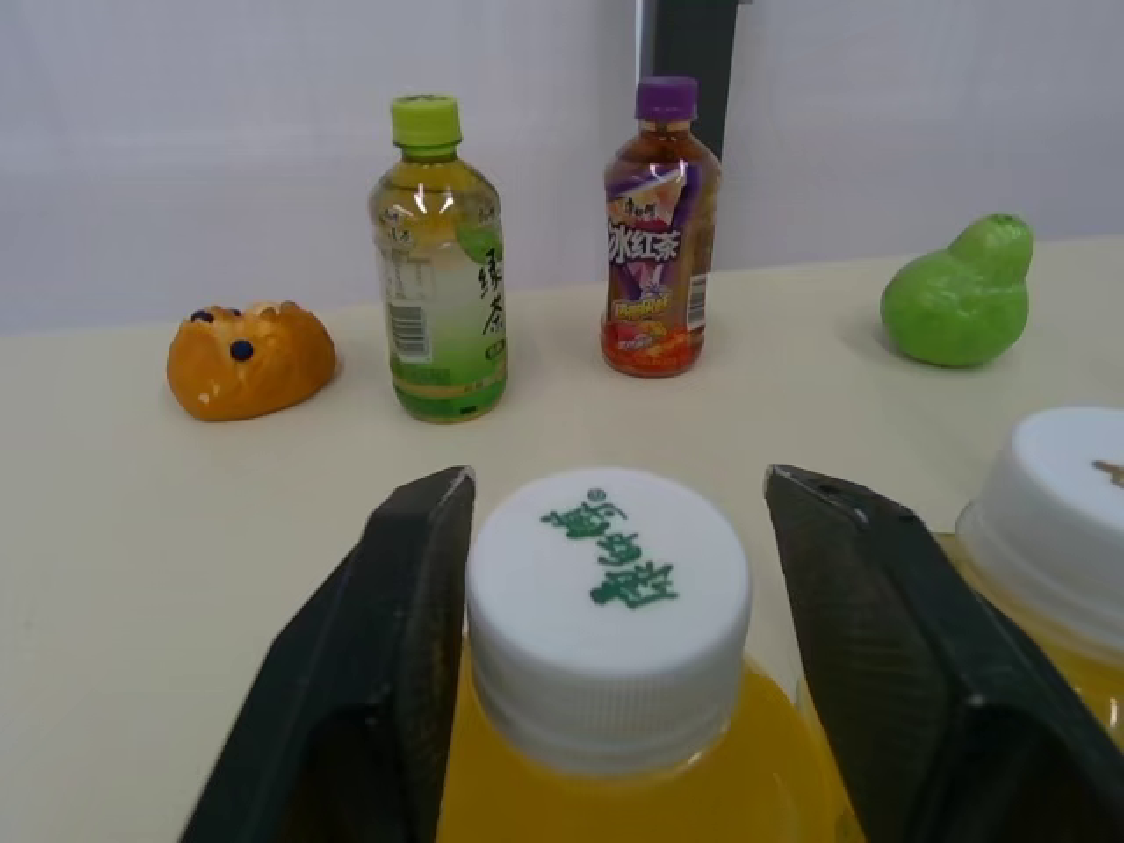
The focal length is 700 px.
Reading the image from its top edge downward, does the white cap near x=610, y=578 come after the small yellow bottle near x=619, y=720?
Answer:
no
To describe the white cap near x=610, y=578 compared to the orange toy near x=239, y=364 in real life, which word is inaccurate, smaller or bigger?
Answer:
bigger
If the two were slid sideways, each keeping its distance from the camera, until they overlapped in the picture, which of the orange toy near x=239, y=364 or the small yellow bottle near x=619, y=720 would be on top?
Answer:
the small yellow bottle
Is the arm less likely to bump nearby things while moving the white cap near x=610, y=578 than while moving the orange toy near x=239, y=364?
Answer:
yes
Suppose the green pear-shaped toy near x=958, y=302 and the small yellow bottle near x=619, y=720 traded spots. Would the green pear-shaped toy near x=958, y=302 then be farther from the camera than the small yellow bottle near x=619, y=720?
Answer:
no
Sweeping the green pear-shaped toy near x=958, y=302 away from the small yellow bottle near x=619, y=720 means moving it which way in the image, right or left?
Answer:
right
